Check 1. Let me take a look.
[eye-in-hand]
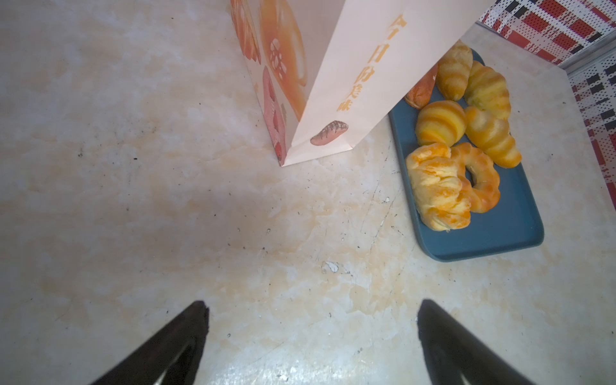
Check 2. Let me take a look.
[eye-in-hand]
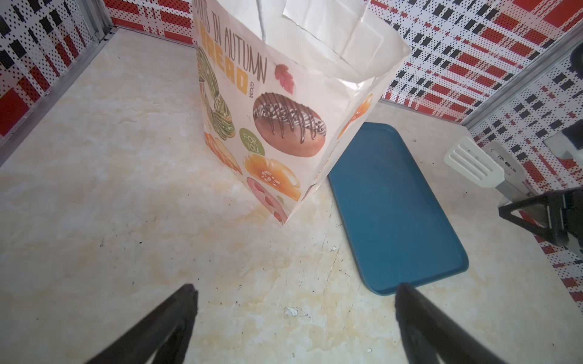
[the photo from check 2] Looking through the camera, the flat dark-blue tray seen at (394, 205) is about 451 mm away.
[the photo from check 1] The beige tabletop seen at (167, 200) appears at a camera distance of 217 mm.
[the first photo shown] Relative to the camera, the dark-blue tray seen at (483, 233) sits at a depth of 336 mm.
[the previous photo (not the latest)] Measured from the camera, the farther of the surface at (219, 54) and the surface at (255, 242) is the surface at (219, 54).
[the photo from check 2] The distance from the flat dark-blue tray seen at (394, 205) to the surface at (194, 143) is 428 mm.
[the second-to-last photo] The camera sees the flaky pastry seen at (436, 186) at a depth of 279 mm.
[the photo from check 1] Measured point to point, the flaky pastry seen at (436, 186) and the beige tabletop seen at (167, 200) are 312 mm apart.
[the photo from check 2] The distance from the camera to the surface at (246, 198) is 364 mm.
